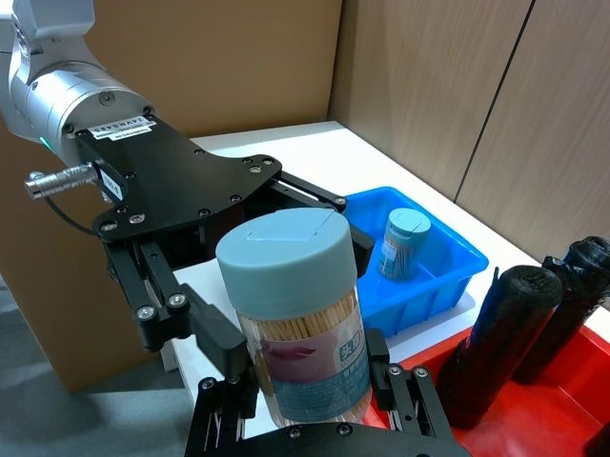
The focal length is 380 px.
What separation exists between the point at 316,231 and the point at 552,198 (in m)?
0.503

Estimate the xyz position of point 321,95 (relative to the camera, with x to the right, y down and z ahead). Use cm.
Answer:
(4.1, -29.8, 83.7)

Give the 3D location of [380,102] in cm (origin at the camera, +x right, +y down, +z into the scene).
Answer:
(15.2, -24.8, 73.2)

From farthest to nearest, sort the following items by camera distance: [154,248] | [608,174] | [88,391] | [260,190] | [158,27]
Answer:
[88,391] → [158,27] → [608,174] → [260,190] → [154,248]

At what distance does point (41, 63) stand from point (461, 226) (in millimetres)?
557

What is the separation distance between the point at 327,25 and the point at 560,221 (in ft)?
1.824

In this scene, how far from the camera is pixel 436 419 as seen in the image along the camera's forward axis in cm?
12.4

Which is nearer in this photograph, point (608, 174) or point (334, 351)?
point (334, 351)

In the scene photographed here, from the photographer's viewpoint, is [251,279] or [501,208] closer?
[251,279]

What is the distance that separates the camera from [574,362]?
353 millimetres

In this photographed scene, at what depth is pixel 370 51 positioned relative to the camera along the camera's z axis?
0.721 meters

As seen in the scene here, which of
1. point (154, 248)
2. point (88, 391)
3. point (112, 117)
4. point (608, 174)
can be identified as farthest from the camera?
point (88, 391)

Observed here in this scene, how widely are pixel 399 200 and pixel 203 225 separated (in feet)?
1.281

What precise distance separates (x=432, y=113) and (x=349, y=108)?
232 mm

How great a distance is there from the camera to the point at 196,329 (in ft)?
0.386

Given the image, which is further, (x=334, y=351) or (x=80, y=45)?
(x=80, y=45)

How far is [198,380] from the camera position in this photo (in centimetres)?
34.2

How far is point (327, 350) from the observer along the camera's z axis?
0.398 feet

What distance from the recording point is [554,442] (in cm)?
32.7

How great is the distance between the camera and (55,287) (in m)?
0.747

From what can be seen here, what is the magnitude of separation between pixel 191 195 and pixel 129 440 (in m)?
0.959

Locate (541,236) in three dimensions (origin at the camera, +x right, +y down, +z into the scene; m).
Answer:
(0.335, 0.011, 0.523)

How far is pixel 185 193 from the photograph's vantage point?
0.157 m
